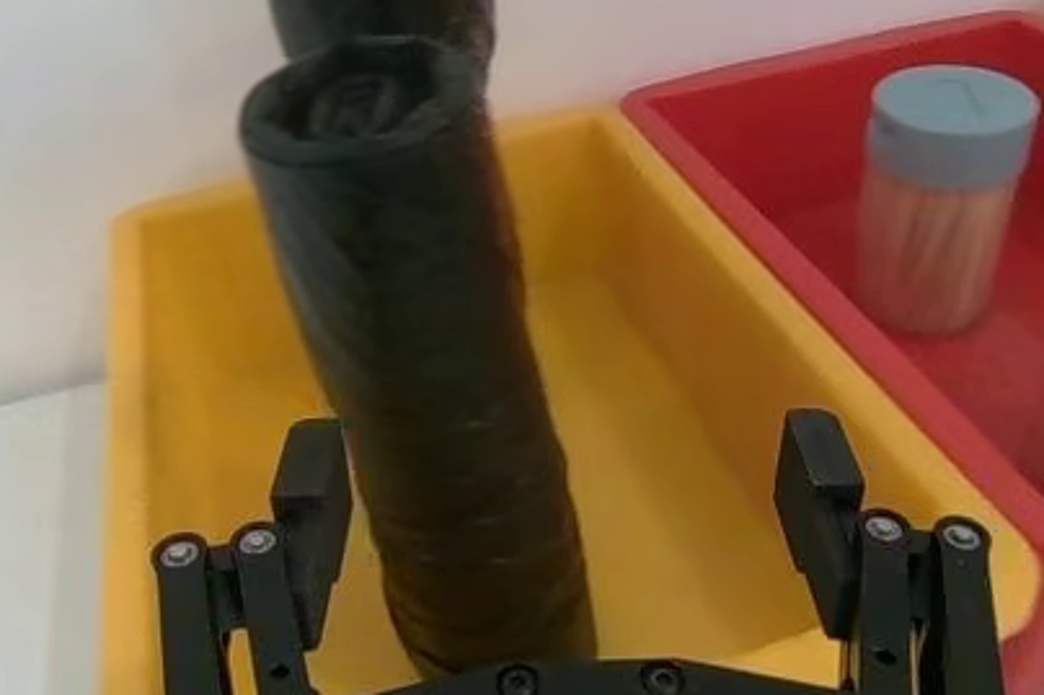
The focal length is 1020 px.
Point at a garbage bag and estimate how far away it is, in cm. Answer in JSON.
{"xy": [412, 375], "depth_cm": 18.2}
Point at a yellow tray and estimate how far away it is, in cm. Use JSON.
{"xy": [179, 505], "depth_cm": 27.2}
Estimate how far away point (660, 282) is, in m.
0.334
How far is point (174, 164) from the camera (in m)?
0.356
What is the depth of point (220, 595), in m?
0.146
